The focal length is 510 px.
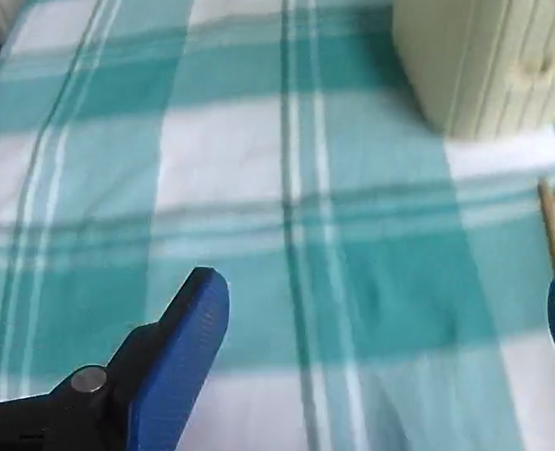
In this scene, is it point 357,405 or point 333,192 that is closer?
point 357,405

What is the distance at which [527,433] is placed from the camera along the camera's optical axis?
0.678ft

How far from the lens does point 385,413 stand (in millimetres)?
224

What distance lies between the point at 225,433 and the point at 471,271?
14.9cm

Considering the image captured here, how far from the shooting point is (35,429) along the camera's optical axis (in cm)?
7.9

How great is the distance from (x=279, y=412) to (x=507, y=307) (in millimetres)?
124

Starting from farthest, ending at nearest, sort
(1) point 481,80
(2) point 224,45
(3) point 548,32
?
(2) point 224,45, (1) point 481,80, (3) point 548,32

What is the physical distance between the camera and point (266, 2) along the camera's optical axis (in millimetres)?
384

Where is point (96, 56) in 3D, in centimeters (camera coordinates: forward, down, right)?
(37.8, -12.8, -15.1)

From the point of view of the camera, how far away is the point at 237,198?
0.964ft

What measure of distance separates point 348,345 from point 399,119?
0.484ft

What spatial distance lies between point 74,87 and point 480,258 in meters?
0.309

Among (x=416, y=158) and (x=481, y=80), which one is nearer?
(x=481, y=80)

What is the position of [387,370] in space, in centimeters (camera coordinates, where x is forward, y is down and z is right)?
(23.4, 7.1, 5.0)

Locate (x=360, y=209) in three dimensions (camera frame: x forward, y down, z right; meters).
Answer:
(0.280, -0.009, 0.046)

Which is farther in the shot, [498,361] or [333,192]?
[333,192]

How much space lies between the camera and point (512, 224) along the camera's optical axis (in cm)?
26.1

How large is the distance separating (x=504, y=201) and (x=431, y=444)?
5.61 inches

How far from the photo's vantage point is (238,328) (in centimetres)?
25.5

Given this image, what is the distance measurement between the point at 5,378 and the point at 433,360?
0.232m

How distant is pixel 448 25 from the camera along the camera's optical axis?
23.7cm

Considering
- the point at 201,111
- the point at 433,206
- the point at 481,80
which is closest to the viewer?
the point at 481,80

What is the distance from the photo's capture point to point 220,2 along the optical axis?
39.1cm
